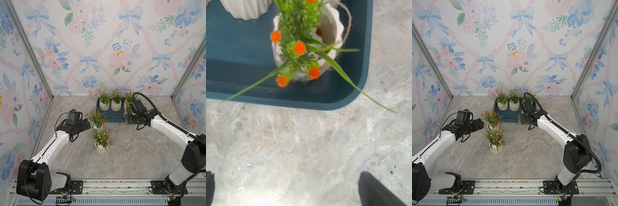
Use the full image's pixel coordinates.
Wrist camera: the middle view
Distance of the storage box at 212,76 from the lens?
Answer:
229 millimeters
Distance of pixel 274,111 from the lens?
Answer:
242 millimeters
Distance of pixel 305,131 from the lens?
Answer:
247 millimeters
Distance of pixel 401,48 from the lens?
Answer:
275 millimeters
